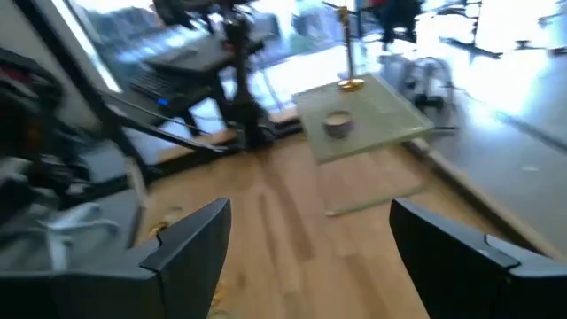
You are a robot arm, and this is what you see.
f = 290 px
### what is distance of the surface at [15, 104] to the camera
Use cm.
153.9 centimetres

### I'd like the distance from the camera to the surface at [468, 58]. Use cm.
300.7 centimetres

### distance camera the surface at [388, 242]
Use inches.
21.8 inches

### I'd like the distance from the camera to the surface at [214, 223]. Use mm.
87 millimetres

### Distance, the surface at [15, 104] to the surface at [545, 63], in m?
3.945 metres

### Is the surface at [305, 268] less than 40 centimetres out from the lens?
no

